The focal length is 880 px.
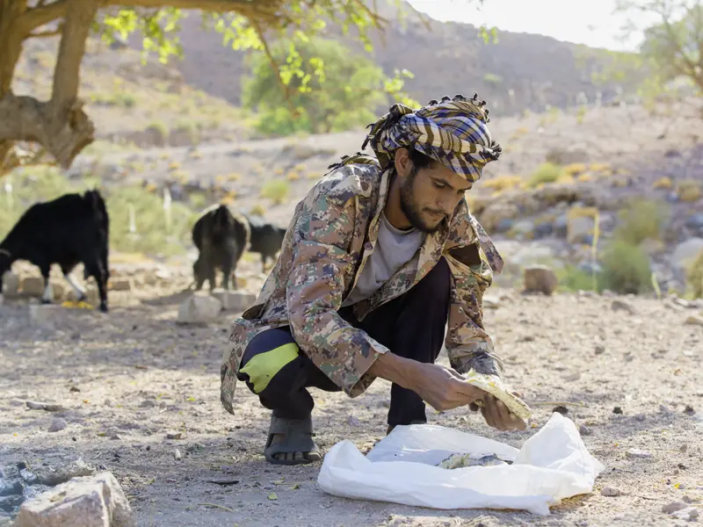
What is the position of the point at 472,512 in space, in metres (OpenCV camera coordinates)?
(0.34, 0.71, 2.51)

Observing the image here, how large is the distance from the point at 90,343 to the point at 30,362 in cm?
87

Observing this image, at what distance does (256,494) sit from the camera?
2.76 m

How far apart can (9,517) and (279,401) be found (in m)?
0.95

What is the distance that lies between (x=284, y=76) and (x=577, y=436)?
707cm

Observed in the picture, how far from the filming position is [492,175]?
22.9 m

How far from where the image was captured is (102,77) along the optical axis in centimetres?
5034

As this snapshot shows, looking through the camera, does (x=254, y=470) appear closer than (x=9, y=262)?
Yes

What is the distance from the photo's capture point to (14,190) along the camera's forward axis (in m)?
16.7

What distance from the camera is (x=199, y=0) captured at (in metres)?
7.93

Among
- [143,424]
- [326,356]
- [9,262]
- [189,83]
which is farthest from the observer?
[189,83]

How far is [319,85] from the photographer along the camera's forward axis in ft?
34.2

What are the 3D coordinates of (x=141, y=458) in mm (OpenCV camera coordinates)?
(-771, 716, 3232)

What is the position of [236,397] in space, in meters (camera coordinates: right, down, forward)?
(-0.58, 0.68, 4.50)

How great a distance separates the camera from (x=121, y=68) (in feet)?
176

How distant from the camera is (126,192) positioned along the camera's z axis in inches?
698

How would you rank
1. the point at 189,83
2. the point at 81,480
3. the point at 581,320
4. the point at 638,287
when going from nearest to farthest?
the point at 81,480 < the point at 581,320 < the point at 638,287 < the point at 189,83

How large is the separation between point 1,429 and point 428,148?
2126 millimetres

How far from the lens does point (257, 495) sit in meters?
2.75

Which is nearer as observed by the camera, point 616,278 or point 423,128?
point 423,128

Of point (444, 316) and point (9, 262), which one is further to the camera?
point (9, 262)

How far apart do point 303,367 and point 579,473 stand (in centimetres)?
95

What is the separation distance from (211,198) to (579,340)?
19.5m
